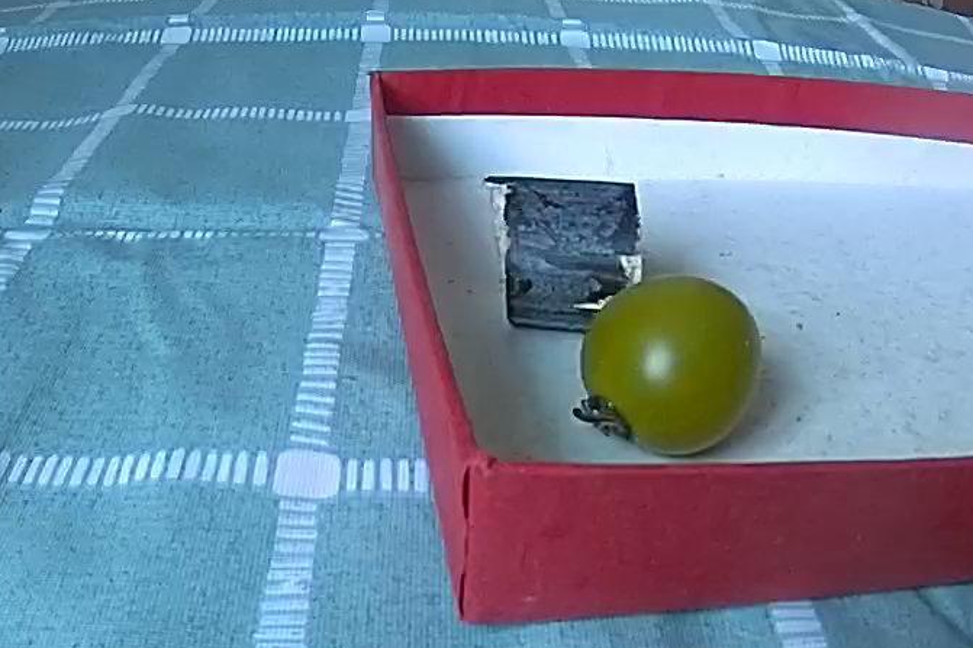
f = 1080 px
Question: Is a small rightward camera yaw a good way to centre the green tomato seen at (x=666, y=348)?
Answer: yes

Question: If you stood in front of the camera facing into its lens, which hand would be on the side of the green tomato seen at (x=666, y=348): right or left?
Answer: left

